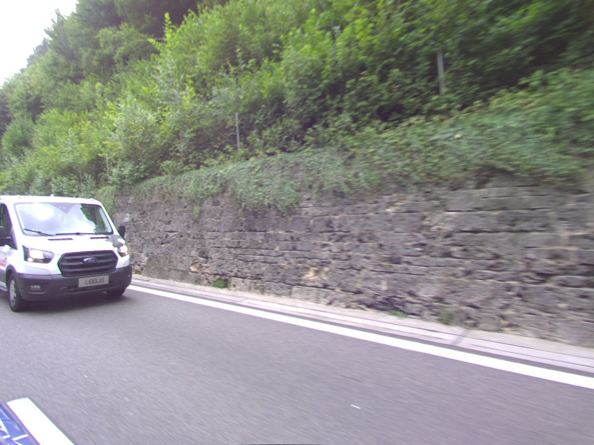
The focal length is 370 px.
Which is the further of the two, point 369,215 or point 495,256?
point 369,215

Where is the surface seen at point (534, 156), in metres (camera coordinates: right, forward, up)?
(3.12, 4.99, 0.84)

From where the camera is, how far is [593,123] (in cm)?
474

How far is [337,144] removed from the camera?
733 centimetres

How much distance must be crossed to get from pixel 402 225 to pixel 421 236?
1.33 feet

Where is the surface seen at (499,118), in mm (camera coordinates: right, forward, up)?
(2924, 5464, 1470)

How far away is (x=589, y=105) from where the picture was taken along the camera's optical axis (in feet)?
15.7

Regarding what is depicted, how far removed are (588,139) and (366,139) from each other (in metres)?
3.20

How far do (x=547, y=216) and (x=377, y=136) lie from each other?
2.96 metres

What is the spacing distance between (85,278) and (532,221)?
331 inches

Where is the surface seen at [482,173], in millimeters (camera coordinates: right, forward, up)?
(2696, 5508, 697)

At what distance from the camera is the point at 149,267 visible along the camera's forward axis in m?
10.4

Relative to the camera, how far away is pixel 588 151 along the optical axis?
4.74 metres

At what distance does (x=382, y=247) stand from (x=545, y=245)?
7.21ft

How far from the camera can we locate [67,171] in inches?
670

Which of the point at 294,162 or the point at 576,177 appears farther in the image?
the point at 294,162

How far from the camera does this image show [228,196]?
29.4 ft

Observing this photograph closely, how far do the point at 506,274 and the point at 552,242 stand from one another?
65 cm

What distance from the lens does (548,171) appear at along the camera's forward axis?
4888 millimetres

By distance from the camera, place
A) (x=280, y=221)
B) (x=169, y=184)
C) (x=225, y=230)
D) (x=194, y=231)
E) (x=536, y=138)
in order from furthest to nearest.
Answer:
(x=169, y=184) → (x=194, y=231) → (x=225, y=230) → (x=280, y=221) → (x=536, y=138)

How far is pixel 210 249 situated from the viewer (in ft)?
29.2

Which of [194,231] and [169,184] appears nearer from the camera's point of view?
[194,231]

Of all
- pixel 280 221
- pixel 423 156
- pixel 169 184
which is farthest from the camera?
pixel 169 184
